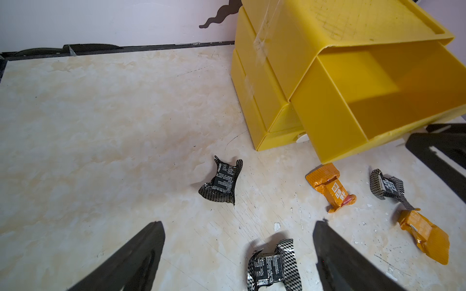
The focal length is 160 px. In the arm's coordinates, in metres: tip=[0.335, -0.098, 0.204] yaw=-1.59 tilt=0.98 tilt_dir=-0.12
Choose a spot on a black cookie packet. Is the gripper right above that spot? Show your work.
Black cookie packet: pixel (217, 191)
Where the gripper would land: (218, 233)
Offset right in the picture: about -0.006 m
Offset up in the picture: about 0.058 m
Picture right, in the arm's axes = (cos(yaw), sin(yaw)) = (cos(-1.59), sin(-1.59)) = (-0.019, -1.000)
Picture up, in the arm's axes = (-sin(yaw), cos(yaw)) = (1.000, -0.019)
Move = offset right * picture right + offset up * picture up = -0.006 * (-0.019, -1.000) + 0.058 * (1.000, -0.019) = (0.058, 0.005) m
Target = tip + move = (0.335, -0.098) + (0.058, 0.005) = (0.393, -0.093) m
Length of the move = sqrt(0.058^2 + 0.005^2) = 0.058 m
Lined up (within 0.02 m)? 0.058 >= 0.02, so no
